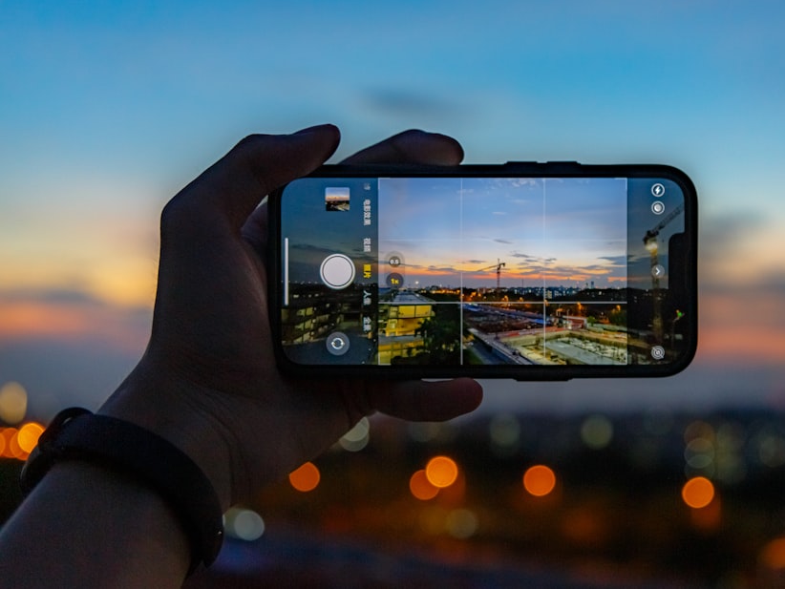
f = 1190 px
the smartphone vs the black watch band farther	The smartphone
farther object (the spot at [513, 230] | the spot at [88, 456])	The spot at [513, 230]
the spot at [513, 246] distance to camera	43 centimeters
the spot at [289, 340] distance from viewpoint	43 centimeters
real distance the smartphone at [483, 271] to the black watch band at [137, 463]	14 centimeters
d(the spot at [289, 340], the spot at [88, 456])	9 centimeters
